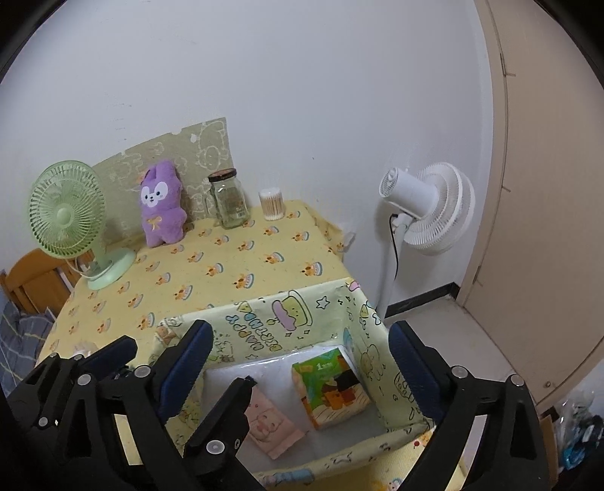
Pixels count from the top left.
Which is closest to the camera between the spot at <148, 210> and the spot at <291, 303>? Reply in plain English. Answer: Checking the spot at <148, 210> against the spot at <291, 303>, the one with less depth is the spot at <291, 303>.
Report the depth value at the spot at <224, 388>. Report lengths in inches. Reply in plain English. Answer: The spot at <224, 388> appears at a camera distance of 8.6 inches.
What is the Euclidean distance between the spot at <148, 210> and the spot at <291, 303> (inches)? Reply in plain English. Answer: The vector from the spot at <148, 210> to the spot at <291, 303> has a length of 20.1 inches.
